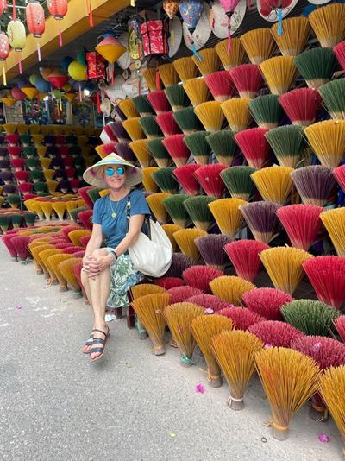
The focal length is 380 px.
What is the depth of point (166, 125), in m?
2.70
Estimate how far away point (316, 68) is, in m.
1.78
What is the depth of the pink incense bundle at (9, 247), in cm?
344.1
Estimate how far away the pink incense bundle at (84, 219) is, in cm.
309.2
